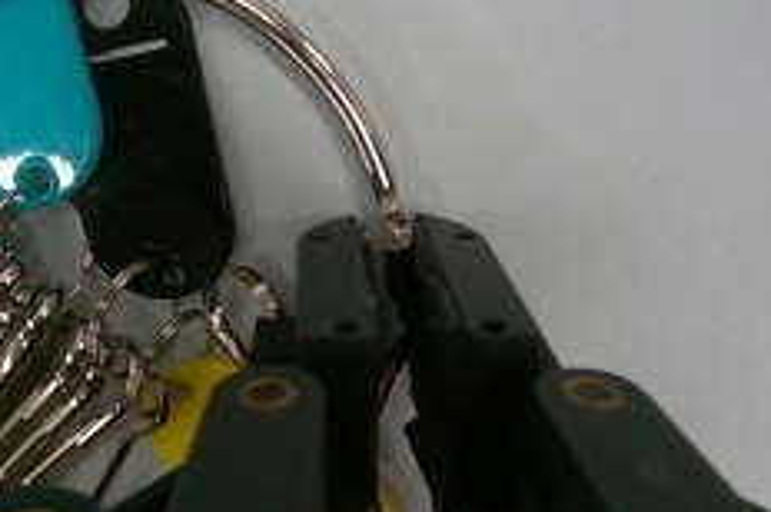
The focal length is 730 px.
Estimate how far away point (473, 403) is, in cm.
7.2
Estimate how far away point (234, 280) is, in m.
0.110
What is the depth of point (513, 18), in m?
0.100
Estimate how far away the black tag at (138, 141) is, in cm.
10.3
